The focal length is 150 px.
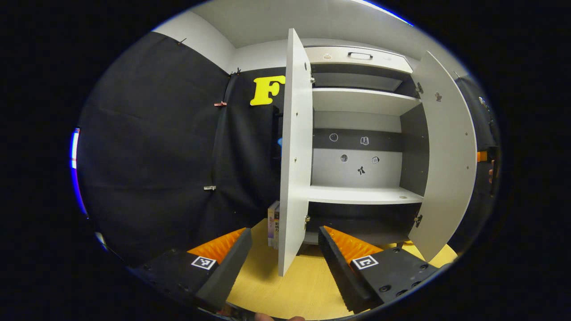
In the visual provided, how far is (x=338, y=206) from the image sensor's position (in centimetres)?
66.9

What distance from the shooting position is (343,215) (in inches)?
25.99

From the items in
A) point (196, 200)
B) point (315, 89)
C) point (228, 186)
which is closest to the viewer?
point (315, 89)

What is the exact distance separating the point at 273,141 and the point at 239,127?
0.290 m

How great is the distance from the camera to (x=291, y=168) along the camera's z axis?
23.5 cm

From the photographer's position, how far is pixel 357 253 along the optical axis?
0.253 feet

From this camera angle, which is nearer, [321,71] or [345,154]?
[321,71]

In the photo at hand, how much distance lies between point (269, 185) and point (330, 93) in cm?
77.9

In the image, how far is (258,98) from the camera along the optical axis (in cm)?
98.5

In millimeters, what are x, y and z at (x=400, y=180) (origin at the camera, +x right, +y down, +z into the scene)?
(616, 111, 567)

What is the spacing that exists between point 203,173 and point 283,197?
2.851 feet

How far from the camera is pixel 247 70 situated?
100.7cm

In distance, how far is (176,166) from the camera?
0.662 meters

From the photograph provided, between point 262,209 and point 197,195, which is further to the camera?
point 262,209

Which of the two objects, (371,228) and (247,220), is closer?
(371,228)

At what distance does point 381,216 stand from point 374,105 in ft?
2.119

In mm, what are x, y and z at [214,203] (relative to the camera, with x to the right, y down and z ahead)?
(-547, 364, 974)

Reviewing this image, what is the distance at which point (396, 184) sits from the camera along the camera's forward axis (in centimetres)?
59.2

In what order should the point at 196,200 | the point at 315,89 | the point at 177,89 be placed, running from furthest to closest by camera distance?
the point at 196,200 > the point at 177,89 > the point at 315,89

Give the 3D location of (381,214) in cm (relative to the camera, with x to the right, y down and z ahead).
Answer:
(52.2, 31.9, 59.5)

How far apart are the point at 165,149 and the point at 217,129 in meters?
0.460

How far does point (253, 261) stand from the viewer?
1.566 ft

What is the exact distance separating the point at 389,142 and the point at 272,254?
0.872 meters
